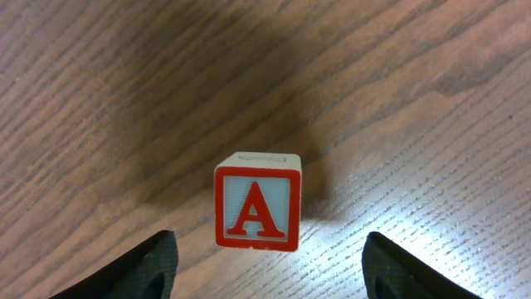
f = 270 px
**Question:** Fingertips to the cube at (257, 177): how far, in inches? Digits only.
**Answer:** 1.0

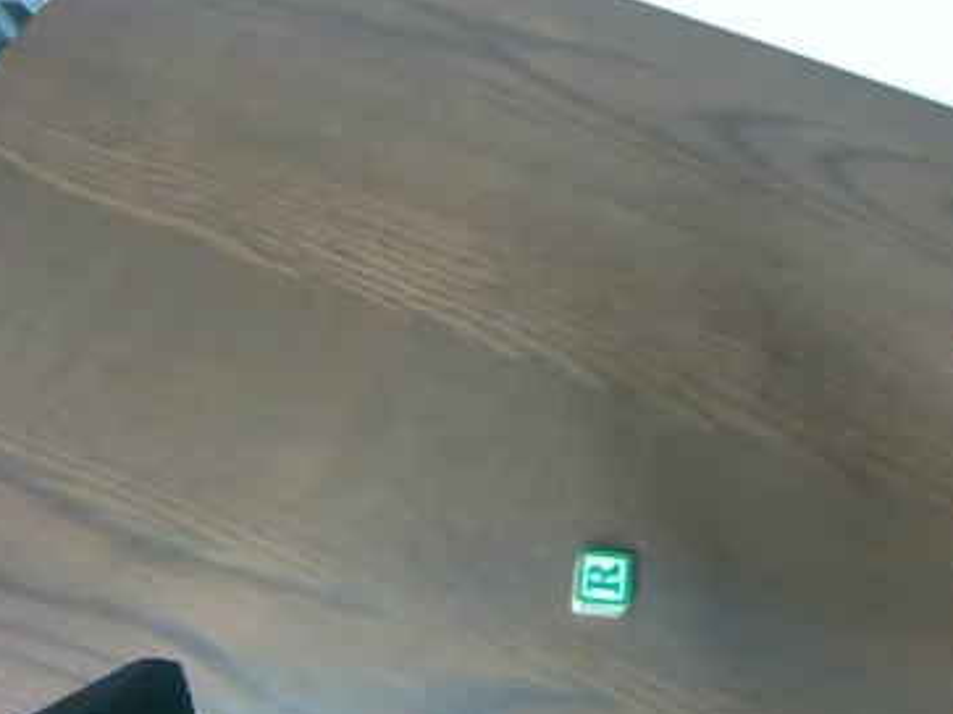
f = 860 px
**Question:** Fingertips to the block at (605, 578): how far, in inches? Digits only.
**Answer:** 15.1

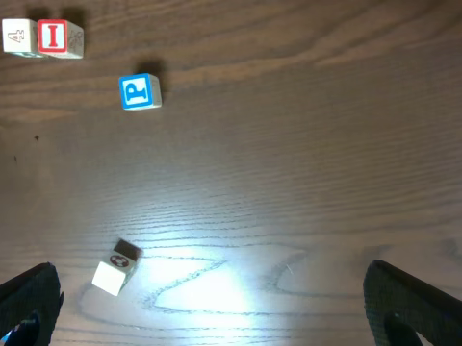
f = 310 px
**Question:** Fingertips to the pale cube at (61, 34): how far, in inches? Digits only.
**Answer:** 11.4

